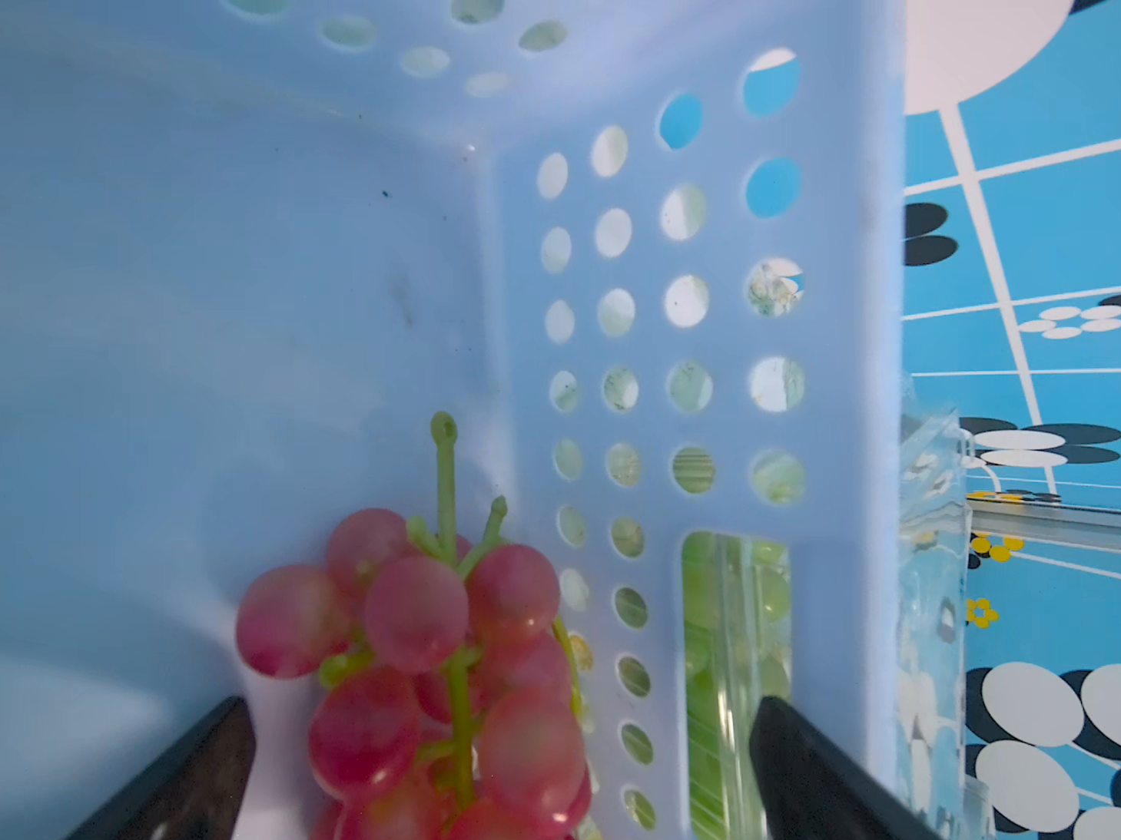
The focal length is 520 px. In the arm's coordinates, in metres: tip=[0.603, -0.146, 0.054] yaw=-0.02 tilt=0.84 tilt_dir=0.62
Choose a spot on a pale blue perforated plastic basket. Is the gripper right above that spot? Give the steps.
Pale blue perforated plastic basket: at (136, 257)
Going straight down, the gripper lands at: (492, 725)
Gap right in the image ≈ -0.050 m
Gap up in the image ≈ 0.078 m
Image right, in the arm's axes = (cos(yaw), sin(yaw)) = (cos(-0.02), sin(-0.02)) = (1.000, -0.020)
Image up, in the arm's axes = (-sin(yaw), cos(yaw)) = (0.020, 1.000)
Move = gap right × image right + gap up × image up = -0.050 × (1.000, -0.020) + 0.078 × (0.020, 1.000) = (-0.048, 0.079) m
Goal = tip + move = (0.603, -0.146) + (-0.048, 0.079) = (0.555, -0.067) m
Distance to move = √((-0.048)² + 0.079²) = 0.092 m
Lined up (within 0.02 m)? 0.092 ≥ 0.02, so no
